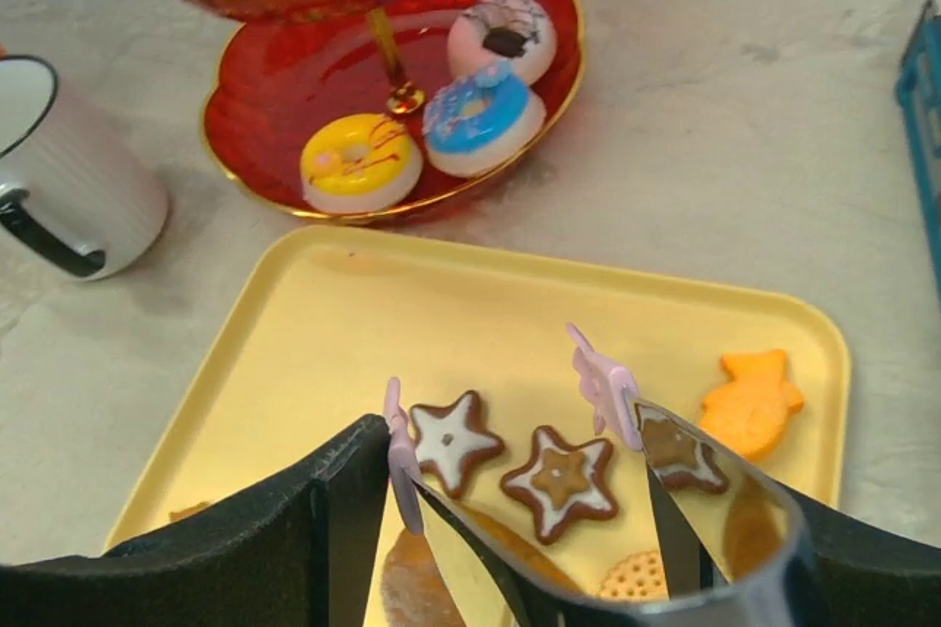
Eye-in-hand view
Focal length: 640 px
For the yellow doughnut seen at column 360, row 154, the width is 6.6 cm.
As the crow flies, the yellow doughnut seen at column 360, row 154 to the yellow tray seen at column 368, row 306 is 8.5 cm.
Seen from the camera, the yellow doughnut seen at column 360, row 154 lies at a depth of 34.9 cm.
